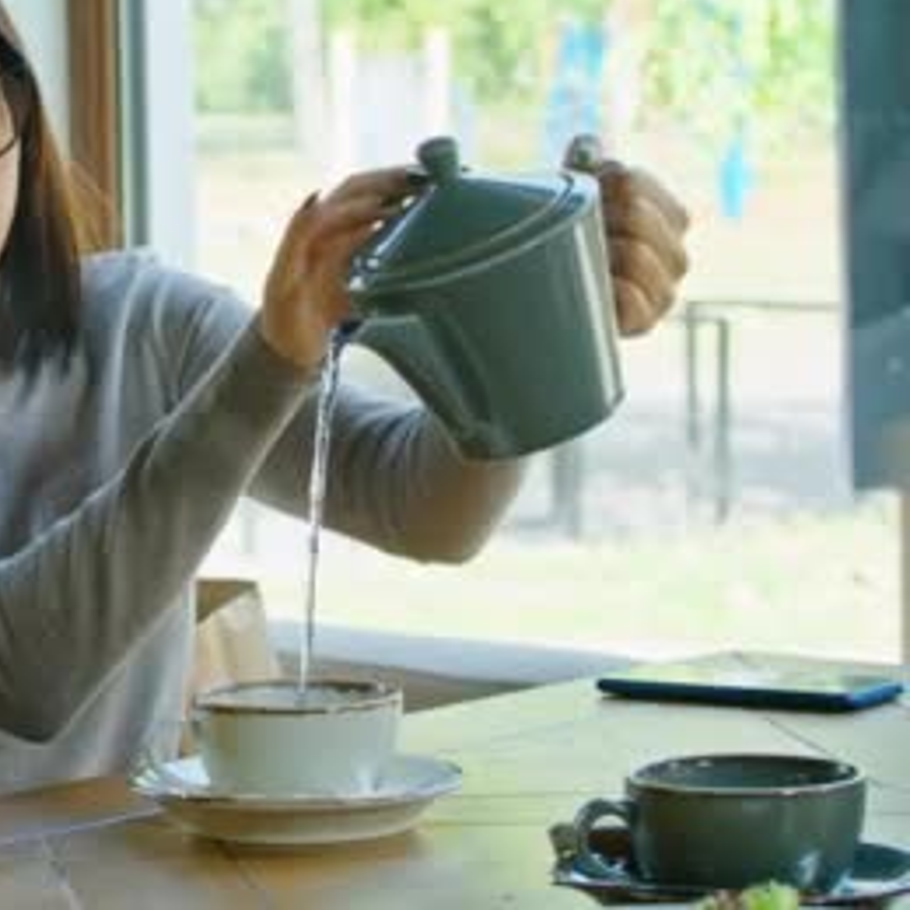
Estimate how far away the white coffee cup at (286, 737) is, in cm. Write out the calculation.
Endpoints: (198, 743), (398, 733)
True size ≈ 9.1 cm
Size in the image = √((398 − 198)² + (743 − 733)²) = 200 px
Focal length ≈ 5590 px
Distance from the camera = focal length × true size ÷ size in the image = 5590 × 9.1 ÷ 200 = 254.3 cm
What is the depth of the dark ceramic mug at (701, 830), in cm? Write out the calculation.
Endpoints: (570, 823), (864, 823)
True size ≈ 12.4 cm
Size in the image = 864 − 570 = 294 px
Distance from the camera = focal length × true size ÷ size in the image = 5590 × 12.4 ÷ 294 = 235.8 cm
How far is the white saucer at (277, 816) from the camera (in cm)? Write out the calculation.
Endpoints: (132, 785), (462, 781)
True size ≈ 14.8 cm
Size in the image = √((462 − 132)² + (785 − 781)²) = 330 px
Distance from the camera = focal length × true size ÷ size in the image = 5590 × 14.8 ÷ 330 = 250.7 cm
